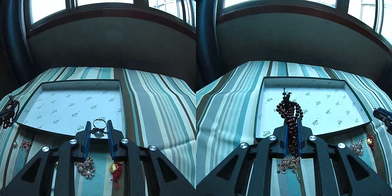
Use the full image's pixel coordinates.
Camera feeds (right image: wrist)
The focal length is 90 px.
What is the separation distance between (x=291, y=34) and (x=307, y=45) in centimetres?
15.6

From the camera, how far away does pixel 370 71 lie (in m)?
0.804

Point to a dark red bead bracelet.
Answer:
(289, 107)

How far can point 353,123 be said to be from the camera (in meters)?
0.242

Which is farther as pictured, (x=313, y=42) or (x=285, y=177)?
(x=313, y=42)

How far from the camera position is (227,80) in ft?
1.207

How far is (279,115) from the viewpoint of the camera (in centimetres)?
23.9

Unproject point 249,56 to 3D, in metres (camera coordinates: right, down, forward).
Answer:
(-0.375, -0.349, 0.668)

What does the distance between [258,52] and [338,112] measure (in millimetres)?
712

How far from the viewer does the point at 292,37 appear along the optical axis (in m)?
0.593

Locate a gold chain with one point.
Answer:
(289,165)

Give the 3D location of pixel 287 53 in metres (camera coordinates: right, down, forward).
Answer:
(-0.051, -0.357, 0.686)

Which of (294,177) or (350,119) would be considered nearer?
(294,177)

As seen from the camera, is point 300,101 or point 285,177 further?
point 300,101

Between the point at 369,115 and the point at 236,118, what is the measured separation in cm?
40.4

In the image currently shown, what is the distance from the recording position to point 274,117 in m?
0.235

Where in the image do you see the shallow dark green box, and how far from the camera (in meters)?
[359,126], 0.200 meters

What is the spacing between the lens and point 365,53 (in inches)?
25.76

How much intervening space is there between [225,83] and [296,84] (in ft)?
1.087

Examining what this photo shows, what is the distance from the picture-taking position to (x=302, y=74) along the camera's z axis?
0.409 m
